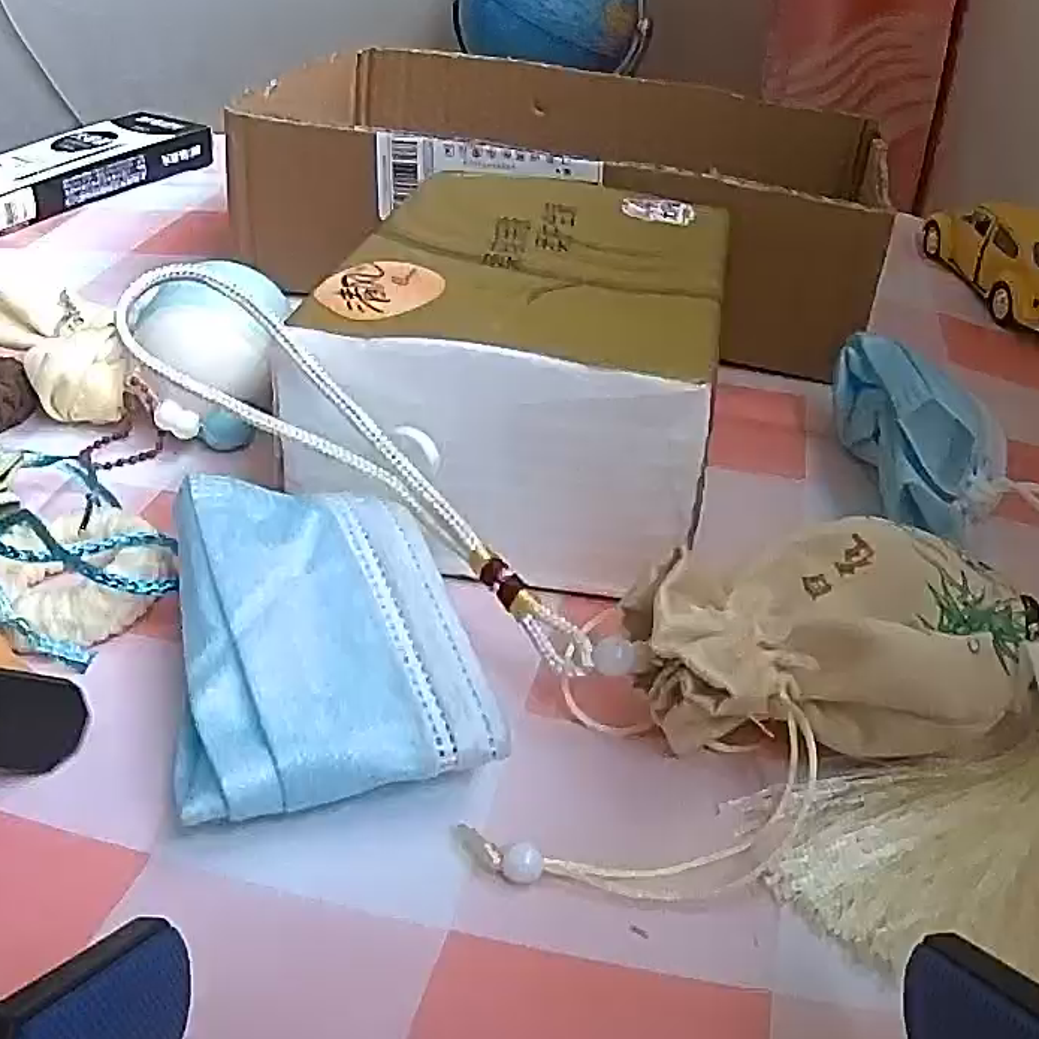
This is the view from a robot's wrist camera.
Prompt: For a 0.1 m opening, is the blue face mask at pixel column 335, row 674 narrow enough? Return a boolean.
Response: true

Prompt: So which is further, the cardboard box at pixel column 319, row 148 or the blue face mask at pixel column 335, row 674?
Response: the cardboard box

Prompt: Work out how far the yellow toy car at pixel column 1017, row 256 is from the camera's viewpoint.
Response: 0.418 m

